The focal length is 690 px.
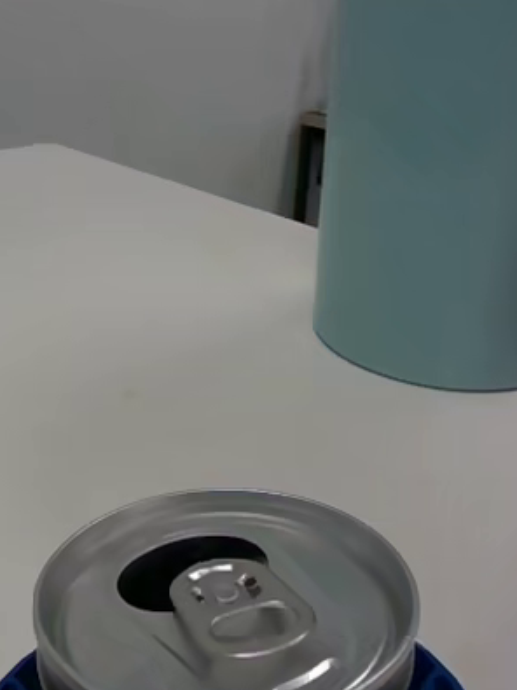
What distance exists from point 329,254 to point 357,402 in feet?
0.281

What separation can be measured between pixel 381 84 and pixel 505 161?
63mm

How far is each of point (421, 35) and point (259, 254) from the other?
0.830ft

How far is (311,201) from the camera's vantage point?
201.0cm

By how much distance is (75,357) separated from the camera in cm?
37.5

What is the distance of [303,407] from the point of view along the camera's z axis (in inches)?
13.23

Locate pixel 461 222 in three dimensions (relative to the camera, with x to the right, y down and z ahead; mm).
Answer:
(91, -54, 320)

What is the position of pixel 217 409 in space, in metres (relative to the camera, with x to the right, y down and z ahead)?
(-0.020, 0.032, 0.331)

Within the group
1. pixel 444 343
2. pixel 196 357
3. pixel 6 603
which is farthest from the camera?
pixel 196 357

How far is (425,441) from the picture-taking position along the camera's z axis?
0.315 meters

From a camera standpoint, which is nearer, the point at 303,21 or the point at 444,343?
the point at 444,343

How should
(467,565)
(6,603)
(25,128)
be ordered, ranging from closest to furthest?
(6,603) < (467,565) < (25,128)

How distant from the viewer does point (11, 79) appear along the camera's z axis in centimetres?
130.7

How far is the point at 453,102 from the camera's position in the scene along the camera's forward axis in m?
0.300

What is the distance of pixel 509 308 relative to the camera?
0.337 m

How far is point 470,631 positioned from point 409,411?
0.442ft

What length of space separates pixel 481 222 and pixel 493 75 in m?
0.060

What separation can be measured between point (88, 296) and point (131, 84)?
3.835 feet

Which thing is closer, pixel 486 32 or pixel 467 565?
pixel 467 565

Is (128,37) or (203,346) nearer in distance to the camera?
(203,346)

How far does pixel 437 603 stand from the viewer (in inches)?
8.91

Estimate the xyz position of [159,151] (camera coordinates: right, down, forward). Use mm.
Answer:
(-225, -435, 1596)

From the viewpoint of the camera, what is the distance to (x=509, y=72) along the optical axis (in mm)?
289
